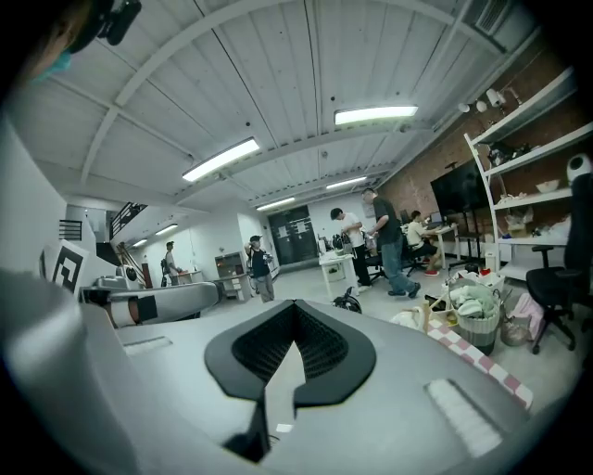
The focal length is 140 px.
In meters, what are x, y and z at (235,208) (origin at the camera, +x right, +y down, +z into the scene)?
(-1.800, -0.757, 3.917)

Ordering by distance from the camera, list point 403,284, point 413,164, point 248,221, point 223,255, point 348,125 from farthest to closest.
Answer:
point 248,221 → point 223,255 → point 413,164 → point 348,125 → point 403,284

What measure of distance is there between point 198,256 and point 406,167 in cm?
688.3

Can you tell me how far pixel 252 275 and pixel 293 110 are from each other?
9.018 ft

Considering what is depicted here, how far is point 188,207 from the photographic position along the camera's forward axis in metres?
3.12

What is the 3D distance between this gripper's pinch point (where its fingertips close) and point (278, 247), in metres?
5.47

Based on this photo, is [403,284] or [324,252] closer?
[403,284]

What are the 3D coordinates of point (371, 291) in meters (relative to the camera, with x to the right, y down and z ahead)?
(1.380, 1.074, 2.301)

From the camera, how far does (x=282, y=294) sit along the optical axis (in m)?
3.37

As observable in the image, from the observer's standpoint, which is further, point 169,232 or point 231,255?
point 169,232

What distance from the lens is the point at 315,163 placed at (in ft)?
10.19

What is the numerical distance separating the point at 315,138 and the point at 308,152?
1.623 ft

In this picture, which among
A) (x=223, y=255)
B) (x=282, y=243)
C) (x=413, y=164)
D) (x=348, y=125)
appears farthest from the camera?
(x=282, y=243)

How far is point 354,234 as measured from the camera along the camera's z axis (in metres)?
2.50

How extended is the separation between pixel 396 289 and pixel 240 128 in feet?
10.74

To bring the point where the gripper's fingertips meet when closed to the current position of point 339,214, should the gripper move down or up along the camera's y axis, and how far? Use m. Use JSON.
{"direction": "up", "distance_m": 0.418}

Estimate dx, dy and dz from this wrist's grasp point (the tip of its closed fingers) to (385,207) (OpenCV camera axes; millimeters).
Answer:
(1211, -409, 1573)

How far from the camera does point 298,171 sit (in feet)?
10.96

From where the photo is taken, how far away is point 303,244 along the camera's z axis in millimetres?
5343

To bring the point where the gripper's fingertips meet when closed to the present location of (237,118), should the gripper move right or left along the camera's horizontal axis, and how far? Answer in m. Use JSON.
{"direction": "left", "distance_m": 0.744}

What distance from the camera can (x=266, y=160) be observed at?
7.353 feet

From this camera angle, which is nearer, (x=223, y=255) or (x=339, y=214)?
(x=339, y=214)

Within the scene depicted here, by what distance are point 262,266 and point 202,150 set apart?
2.24 metres

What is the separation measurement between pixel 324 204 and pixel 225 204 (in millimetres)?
3539

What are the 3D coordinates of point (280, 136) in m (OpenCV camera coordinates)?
(-0.261, -1.560, 1.979)

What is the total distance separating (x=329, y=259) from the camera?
2.59 m

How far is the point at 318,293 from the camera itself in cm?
291.2
